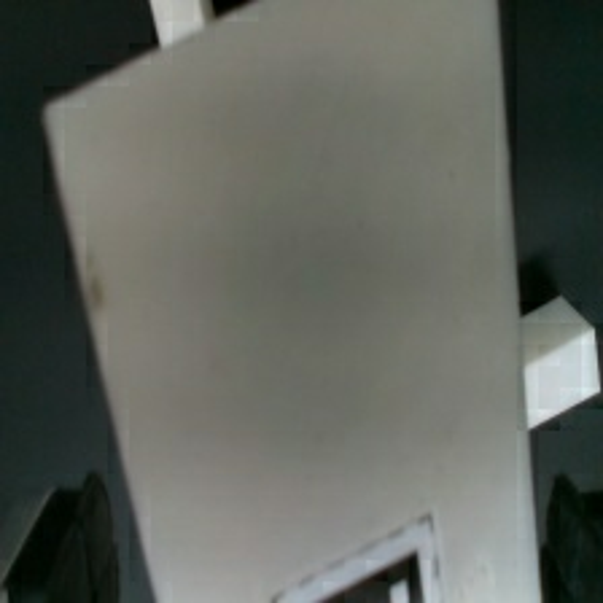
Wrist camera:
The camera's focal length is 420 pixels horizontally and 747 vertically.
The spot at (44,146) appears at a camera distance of twenty-two centimetres.
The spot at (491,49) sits six centimetres from the camera.
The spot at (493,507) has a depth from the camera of seven centimetres.
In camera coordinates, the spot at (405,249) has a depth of six centimetres.
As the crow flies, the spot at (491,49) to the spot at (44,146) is twenty-three centimetres.
